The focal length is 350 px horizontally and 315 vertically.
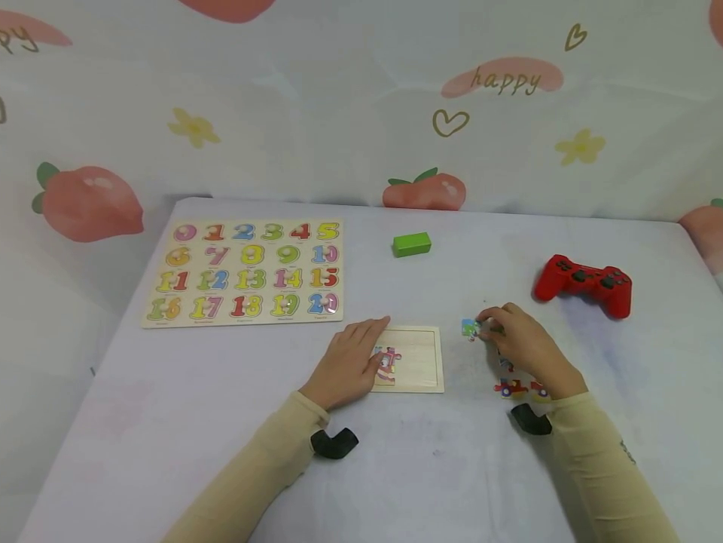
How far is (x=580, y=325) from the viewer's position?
1.791 feet

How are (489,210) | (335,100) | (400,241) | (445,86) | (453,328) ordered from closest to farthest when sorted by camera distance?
(445,86)
(335,100)
(453,328)
(400,241)
(489,210)

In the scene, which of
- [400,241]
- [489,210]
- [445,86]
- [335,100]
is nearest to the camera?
[445,86]

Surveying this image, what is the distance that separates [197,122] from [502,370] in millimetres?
599

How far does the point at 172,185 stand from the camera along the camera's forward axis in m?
0.65

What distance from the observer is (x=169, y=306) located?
564 mm

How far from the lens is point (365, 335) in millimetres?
500

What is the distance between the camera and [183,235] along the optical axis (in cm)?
63.1

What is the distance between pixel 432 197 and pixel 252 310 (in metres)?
0.38

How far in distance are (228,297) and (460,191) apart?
444mm

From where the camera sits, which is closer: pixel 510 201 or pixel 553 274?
pixel 553 274

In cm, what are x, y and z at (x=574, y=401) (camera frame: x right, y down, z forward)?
(25.0, 16.8, 39.2)

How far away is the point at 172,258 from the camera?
0.61 metres

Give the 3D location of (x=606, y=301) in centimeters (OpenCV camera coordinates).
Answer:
(39.9, 5.5, 54.1)

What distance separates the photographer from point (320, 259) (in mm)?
612

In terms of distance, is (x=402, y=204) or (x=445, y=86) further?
(x=402, y=204)

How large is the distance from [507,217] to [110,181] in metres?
0.72

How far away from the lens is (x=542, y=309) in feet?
1.84

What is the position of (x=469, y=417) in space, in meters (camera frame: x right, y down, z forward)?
(0.147, 0.222, 0.470)

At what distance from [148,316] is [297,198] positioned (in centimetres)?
32.0

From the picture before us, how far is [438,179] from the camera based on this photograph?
604 millimetres

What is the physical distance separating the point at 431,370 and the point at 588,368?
24.1cm

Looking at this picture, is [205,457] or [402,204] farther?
[402,204]
